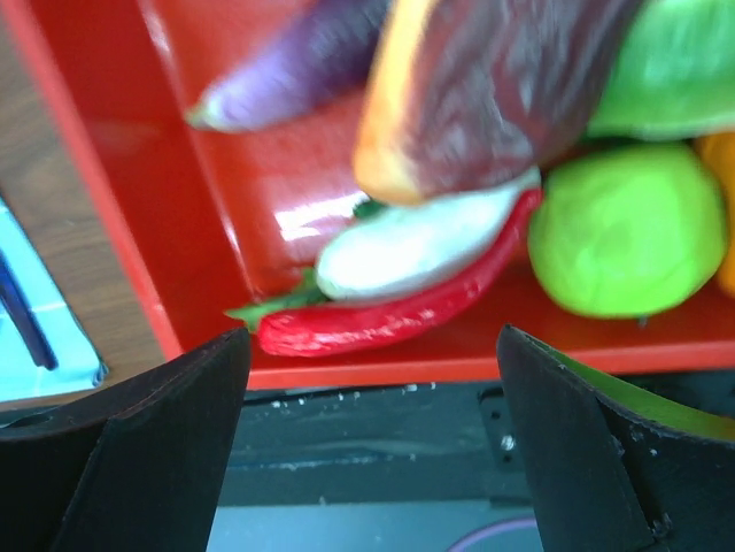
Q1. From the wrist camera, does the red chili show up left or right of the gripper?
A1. left

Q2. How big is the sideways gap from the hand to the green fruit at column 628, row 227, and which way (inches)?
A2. right by 3.9

